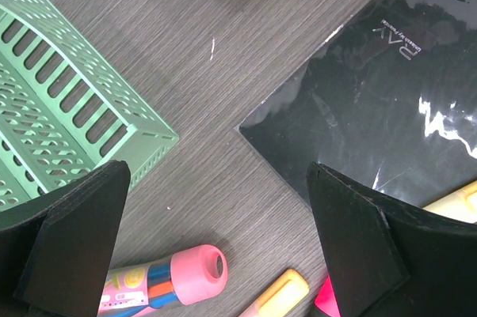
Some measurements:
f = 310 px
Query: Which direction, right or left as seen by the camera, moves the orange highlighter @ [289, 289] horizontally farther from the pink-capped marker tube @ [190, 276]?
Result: Right.
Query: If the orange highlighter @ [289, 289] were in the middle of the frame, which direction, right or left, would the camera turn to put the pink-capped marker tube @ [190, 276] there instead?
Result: Left.
